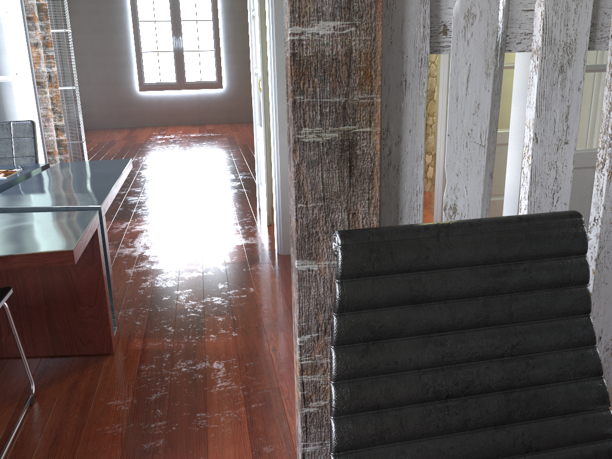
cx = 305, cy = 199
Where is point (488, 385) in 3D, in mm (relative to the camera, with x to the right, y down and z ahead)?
(289, 294, 838)

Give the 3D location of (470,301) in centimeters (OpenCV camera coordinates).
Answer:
(26, 16, 84)

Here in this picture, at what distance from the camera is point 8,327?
2.33m

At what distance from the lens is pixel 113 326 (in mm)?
2490

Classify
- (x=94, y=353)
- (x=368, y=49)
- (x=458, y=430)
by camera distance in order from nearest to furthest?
1. (x=458, y=430)
2. (x=368, y=49)
3. (x=94, y=353)

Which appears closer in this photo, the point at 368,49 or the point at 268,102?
the point at 368,49

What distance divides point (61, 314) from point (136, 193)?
3.01 meters

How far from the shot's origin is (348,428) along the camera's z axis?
0.79 m

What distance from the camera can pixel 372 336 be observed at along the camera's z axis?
81 cm

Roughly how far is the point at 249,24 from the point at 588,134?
272cm

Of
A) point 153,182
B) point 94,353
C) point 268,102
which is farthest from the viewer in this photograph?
point 153,182

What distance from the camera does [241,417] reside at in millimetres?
1947

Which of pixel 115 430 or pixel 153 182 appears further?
pixel 153 182

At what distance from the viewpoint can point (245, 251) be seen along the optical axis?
3599 millimetres

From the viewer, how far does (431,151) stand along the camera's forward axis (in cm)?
493

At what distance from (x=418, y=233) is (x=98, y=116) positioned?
10347 mm

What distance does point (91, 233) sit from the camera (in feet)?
6.91

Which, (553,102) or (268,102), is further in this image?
(268,102)

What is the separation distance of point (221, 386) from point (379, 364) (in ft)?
4.87

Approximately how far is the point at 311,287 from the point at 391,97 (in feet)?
1.40

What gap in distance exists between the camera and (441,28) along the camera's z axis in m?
1.09

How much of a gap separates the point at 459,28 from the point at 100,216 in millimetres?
1814

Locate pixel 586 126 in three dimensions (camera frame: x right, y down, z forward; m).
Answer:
(2.05, -0.54, 3.88)
